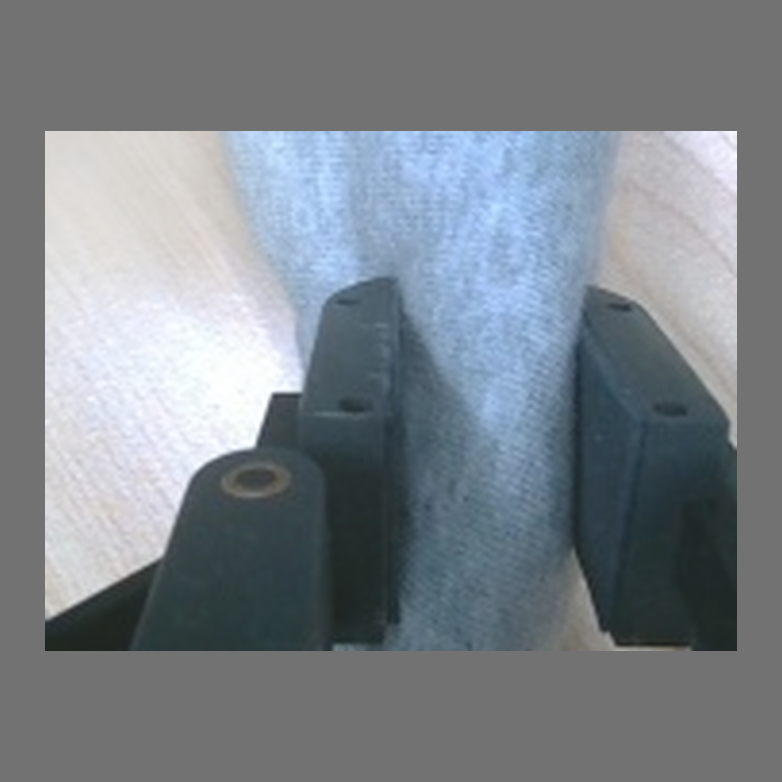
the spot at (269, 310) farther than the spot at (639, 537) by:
6 centimetres
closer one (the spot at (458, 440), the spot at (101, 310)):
The spot at (458, 440)
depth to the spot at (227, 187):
14 centimetres
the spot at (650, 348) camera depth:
8 centimetres
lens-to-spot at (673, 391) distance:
7 centimetres
